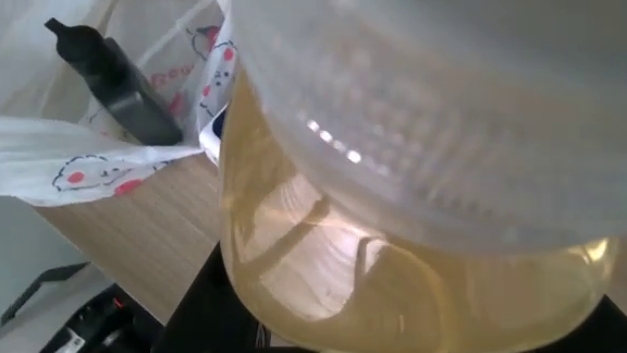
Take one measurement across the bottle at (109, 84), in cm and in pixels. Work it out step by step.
Actual size ≈ 4.1 cm
Edges: (96, 96), (133, 64)
Size in the image = √((133 − 96)² + (96 − 64)²) = 49 px
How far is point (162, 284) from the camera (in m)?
0.333
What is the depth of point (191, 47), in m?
0.399
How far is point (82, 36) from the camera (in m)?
0.255
